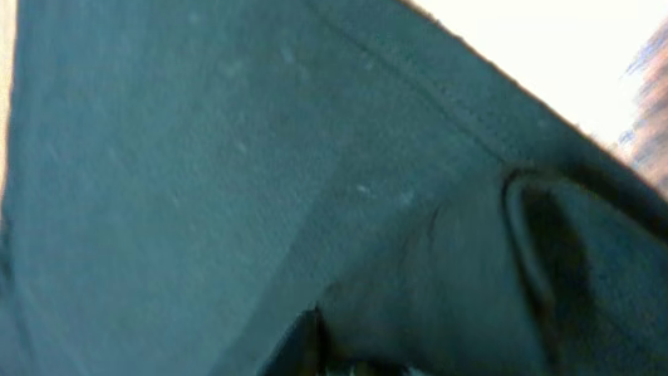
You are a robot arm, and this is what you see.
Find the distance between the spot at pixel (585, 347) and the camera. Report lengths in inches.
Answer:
4.3 inches
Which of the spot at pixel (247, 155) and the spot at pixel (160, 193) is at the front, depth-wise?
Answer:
the spot at pixel (247, 155)
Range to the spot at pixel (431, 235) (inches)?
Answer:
5.0 inches
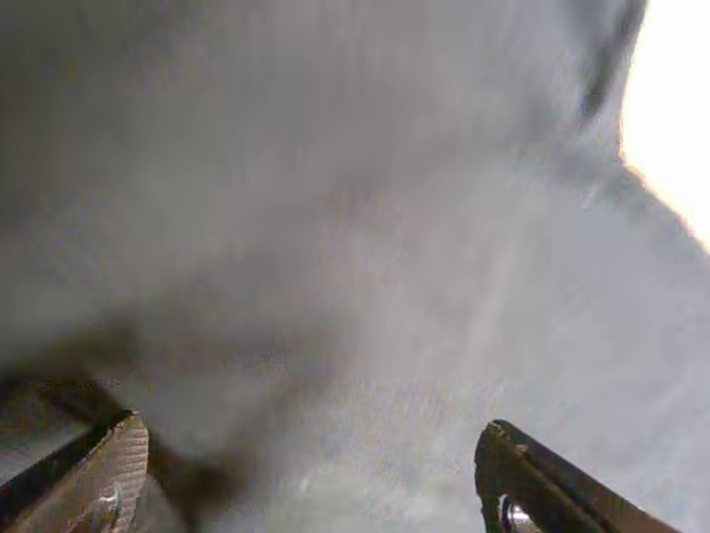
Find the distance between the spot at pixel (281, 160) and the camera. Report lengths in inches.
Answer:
5.0 inches
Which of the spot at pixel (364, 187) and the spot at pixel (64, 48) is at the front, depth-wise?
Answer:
the spot at pixel (64, 48)
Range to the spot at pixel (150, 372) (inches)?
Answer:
4.7 inches
